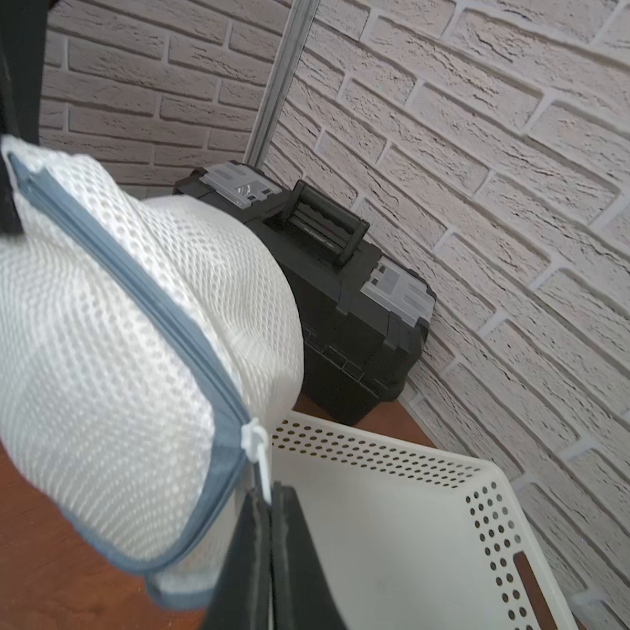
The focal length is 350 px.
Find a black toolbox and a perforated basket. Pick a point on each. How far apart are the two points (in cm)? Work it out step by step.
Black toolbox: pixel (365, 303), depth ≈ 45.2 cm
Perforated basket: pixel (421, 532), depth ≈ 44.9 cm
Gap in the image plane ≈ 28.2 cm
Depth gap = 45.2 − 44.9 = 0.3 cm
Distance = √(gap in the image plane² + depth gap²) = √(28.2² + 0.3²) = 28.2 cm
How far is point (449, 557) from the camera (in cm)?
43.9
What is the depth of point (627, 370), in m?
0.42
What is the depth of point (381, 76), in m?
0.62
